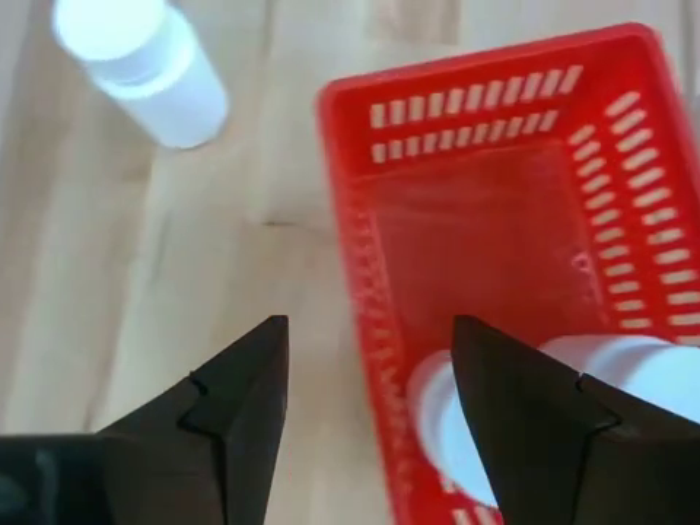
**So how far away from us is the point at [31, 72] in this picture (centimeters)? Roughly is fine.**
22cm

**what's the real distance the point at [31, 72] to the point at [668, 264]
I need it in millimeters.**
287mm

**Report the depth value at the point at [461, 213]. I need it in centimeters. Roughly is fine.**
20cm

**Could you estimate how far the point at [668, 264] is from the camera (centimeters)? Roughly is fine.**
17cm

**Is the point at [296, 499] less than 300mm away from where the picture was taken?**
yep

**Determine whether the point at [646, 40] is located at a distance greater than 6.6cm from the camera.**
yep

